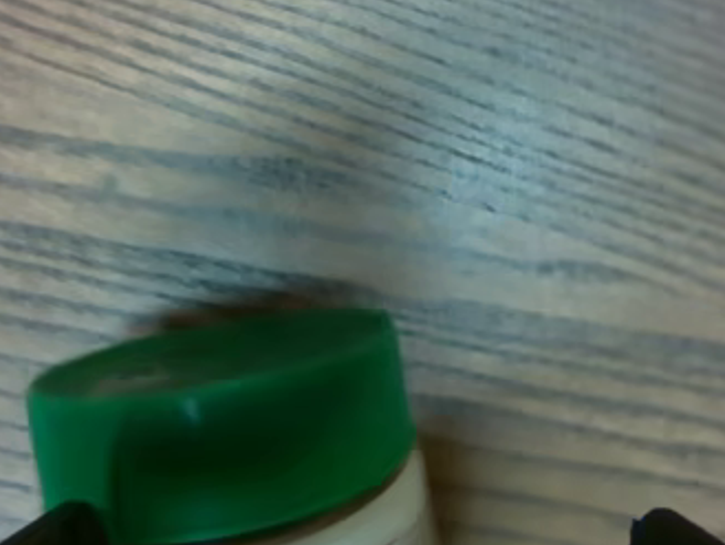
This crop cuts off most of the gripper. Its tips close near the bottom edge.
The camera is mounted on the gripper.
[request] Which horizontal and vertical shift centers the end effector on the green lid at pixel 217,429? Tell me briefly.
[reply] Shift it 26 mm to the left and 0 mm up.
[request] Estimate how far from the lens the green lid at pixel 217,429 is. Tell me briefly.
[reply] Roughly 117 mm.
